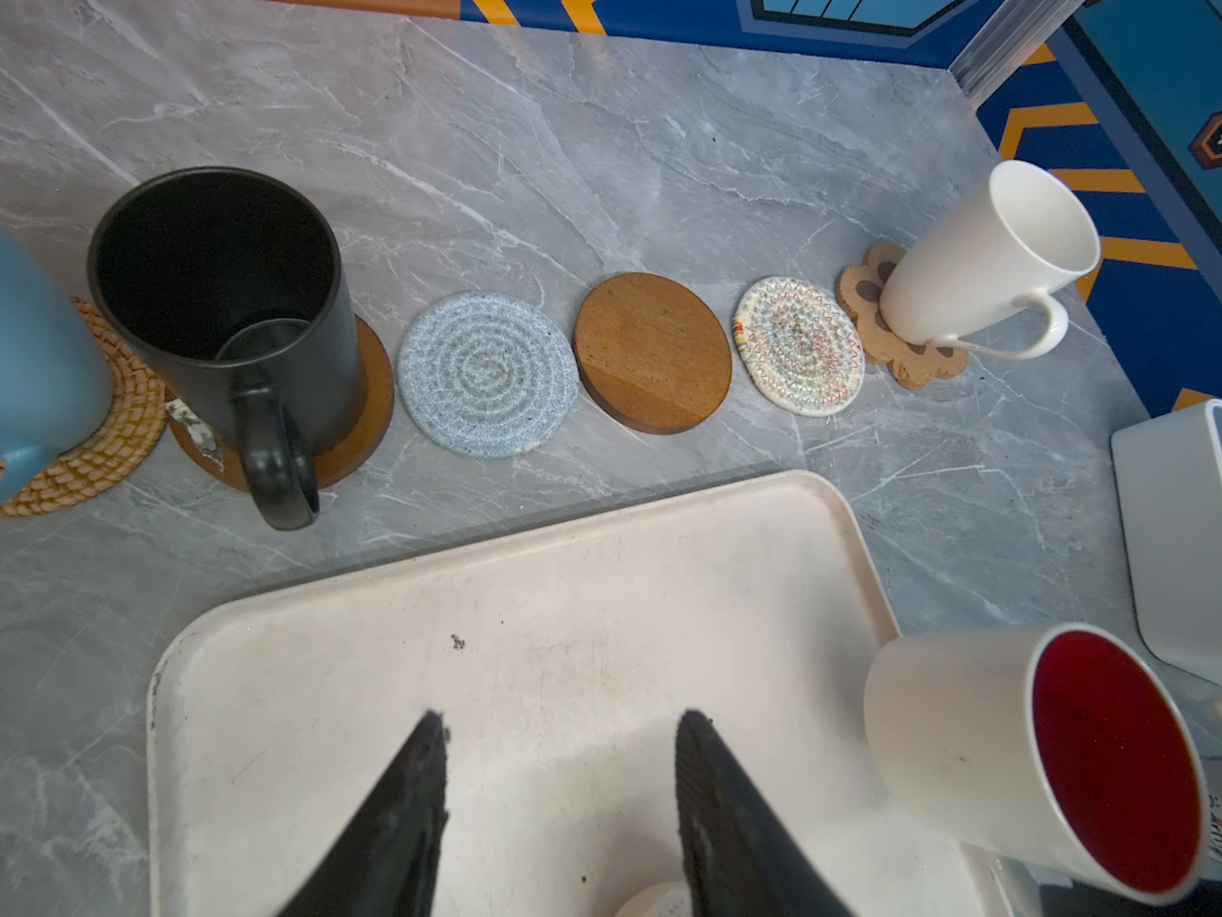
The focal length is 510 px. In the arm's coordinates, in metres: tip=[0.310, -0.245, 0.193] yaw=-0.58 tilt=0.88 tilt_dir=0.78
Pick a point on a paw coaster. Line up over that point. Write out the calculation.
Paw coaster: at (913, 369)
Spot straight below the gripper: (468, 703)
Gap right in the picture ≈ 0.322 m
Gap up in the picture ≈ 0.212 m
Picture right, in the arm's axes = (cos(yaw), sin(yaw)) = (cos(-0.58), sin(-0.58)) = (0.836, -0.548)
Picture up, in the arm's axes = (-sin(yaw), cos(yaw)) = (0.548, 0.836)
Move = gap right × picture right + gap up × picture up = 0.322 × (0.836, -0.548) + 0.212 × (0.548, 0.836) = (0.385, 0.001) m
New position = tip + move = (0.310, -0.245) + (0.385, 0.001) = (0.695, -0.244) m
Distance to move = √(0.385² + 0.001²) = 0.385 m
Already lined up (within 0.02 m)? 0.385 ≥ 0.02, so no
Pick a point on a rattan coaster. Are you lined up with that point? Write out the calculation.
Rattan coaster: at (86, 468)
Spot straight below the gripper: (468, 703)
Gap right in the picture ≈ -0.185 m
Gap up in the picture ≈ 0.099 m
Picture right, in the arm's axes = (cos(yaw), sin(yaw)) = (cos(-0.58), sin(-0.58)) = (0.836, -0.548)
Picture up, in the arm's axes = (-sin(yaw), cos(yaw)) = (0.548, 0.836)
Move = gap right × picture right + gap up × picture up = -0.185 × (0.836, -0.548) + 0.099 × (0.548, 0.836) = (-0.100, 0.184) m
New position = tip + move = (0.310, -0.245) + (-0.100, 0.184) = (0.210, -0.061) m
Distance to move = √((-0.100)² + 0.184²) = 0.209 m
Lined up (within 0.02 m)? 0.209 ≥ 0.02, so no
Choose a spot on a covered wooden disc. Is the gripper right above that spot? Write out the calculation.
Covered wooden disc: at (365, 421)
Spot straight below the gripper: (468, 703)
Gap right in the picture ≈ -0.064 m
Gap up in the picture ≈ 0.130 m
Picture right, in the arm's axes = (cos(yaw), sin(yaw)) = (cos(-0.58), sin(-0.58)) = (0.836, -0.548)
Picture up, in the arm's axes = (-sin(yaw), cos(yaw)) = (0.548, 0.836)
Move = gap right × picture right + gap up × picture up = -0.064 × (0.836, -0.548) + 0.130 × (0.548, 0.836) = (0.018, 0.144) m
New position = tip + move = (0.310, -0.245) + (0.018, 0.144) = (0.328, -0.101) m
Distance to move = √(0.018² + 0.144²) = 0.145 m
Lined up (within 0.02 m)? 0.145 ≥ 0.02, so no
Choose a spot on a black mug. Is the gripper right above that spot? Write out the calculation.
Black mug: at (221, 318)
Spot straight below the gripper: (468, 703)
Gap right in the picture ≈ -0.134 m
Gap up in the picture ≈ 0.166 m
Picture right, in the arm's axes = (cos(yaw), sin(yaw)) = (cos(-0.58), sin(-0.58)) = (0.836, -0.548)
Picture up, in the arm's axes = (-sin(yaw), cos(yaw)) = (0.548, 0.836)
Move = gap right × picture right + gap up × picture up = -0.134 × (0.836, -0.548) + 0.166 × (0.548, 0.836) = (-0.021, 0.212) m
New position = tip + move = (0.310, -0.245) + (-0.021, 0.212) = (0.289, -0.033) m
Distance to move = √((-0.021)² + 0.212²) = 0.213 m
Lined up (within 0.02 m)? 0.213 ≥ 0.02, so no
